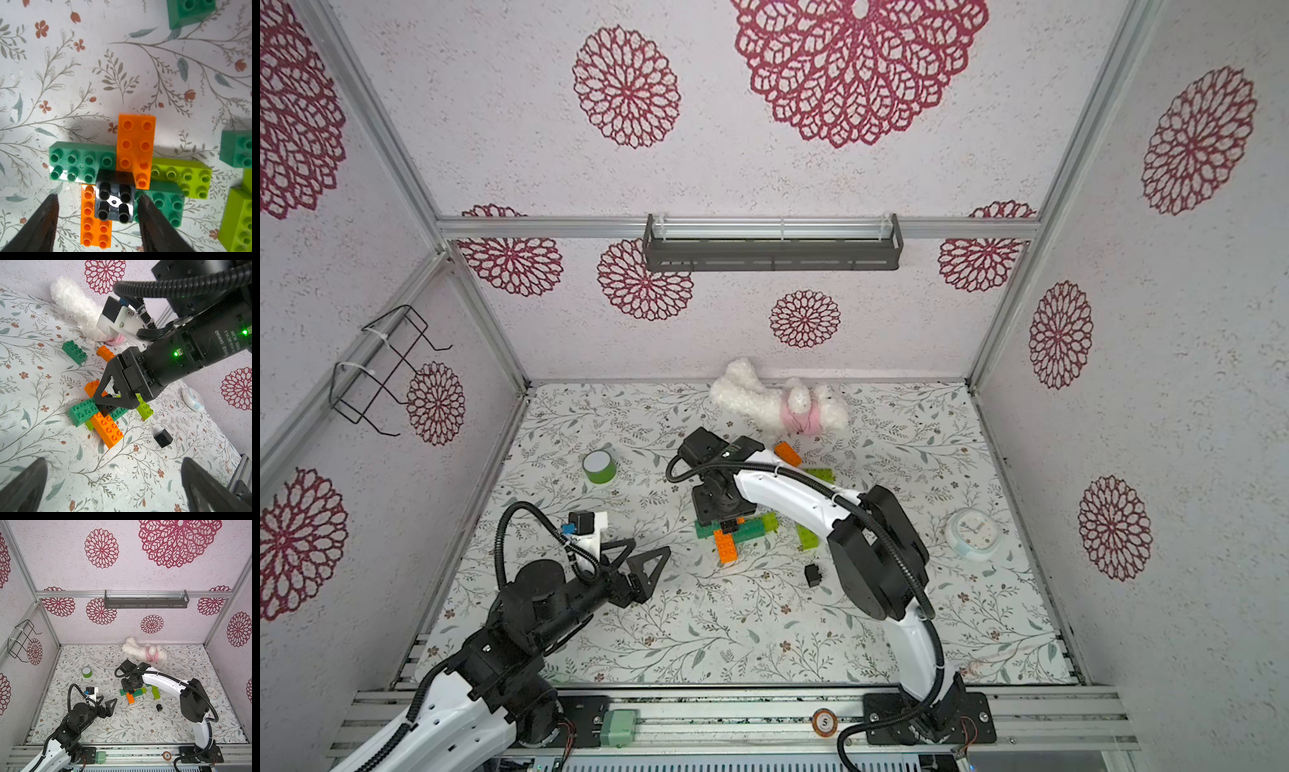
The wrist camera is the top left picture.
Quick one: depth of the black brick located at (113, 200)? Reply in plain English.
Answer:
Roughly 10.8 centimeters.
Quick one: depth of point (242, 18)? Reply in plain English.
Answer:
Roughly 16.1 centimeters.
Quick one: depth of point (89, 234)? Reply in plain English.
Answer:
Roughly 13.1 centimeters.
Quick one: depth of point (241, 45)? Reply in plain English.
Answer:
Roughly 16.5 centimeters.
